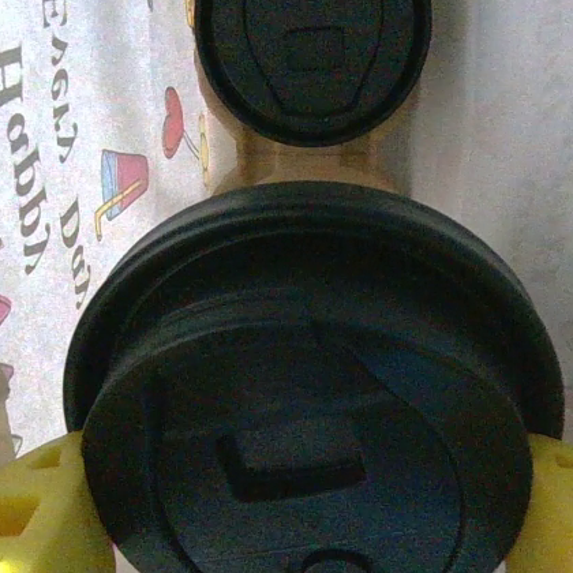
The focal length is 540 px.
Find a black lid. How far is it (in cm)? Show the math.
Pixel: (313, 25)
Edges: (197, 41), (427, 41)
Size in the image = 427 - 197 = 230 px
True size: about 8.3 cm
Distance = focal length * true size / size in the image = 540 * 8.3 / 230 = 19.5 cm
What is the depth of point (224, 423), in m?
0.074
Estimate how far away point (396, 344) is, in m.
0.067
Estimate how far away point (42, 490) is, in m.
0.072
